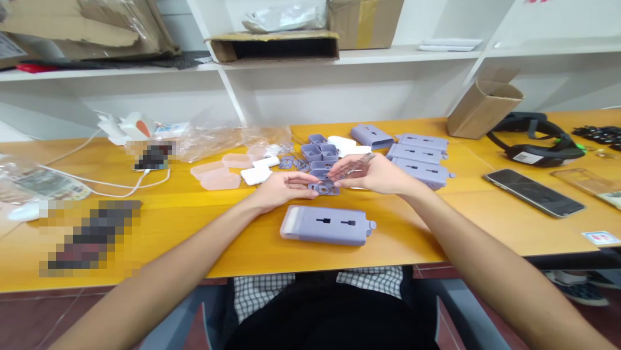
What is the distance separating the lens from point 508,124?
22.62 inches

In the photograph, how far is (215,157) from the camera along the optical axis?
0.523 metres

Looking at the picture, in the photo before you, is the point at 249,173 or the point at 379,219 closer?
the point at 379,219

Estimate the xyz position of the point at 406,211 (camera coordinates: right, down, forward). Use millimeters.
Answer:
(186, 95, 354)

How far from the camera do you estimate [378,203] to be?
0.378 metres

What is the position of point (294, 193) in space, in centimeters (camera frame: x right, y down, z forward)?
(-2.7, 4.4, 33.6)

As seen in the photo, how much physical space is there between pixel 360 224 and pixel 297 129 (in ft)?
1.453

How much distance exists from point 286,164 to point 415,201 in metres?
0.317

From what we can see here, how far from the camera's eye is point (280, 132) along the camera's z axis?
0.560 metres

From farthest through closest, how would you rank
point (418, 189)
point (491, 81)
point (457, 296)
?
point (491, 81), point (457, 296), point (418, 189)

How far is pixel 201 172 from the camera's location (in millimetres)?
445

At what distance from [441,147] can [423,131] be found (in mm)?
179

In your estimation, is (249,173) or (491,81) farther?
(491,81)

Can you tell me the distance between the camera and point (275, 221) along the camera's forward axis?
34.3cm

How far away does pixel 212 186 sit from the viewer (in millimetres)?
427

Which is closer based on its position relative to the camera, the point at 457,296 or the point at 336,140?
the point at 457,296

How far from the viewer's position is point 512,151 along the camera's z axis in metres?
0.462

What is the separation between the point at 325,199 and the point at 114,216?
42.3 centimetres

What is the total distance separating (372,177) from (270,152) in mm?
303

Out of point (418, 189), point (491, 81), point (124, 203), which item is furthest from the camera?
point (491, 81)

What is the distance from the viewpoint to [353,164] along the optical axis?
31.0 centimetres

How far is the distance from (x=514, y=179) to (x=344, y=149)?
38.3 centimetres

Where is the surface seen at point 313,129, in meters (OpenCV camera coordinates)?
(0.010, -0.185, 0.598)
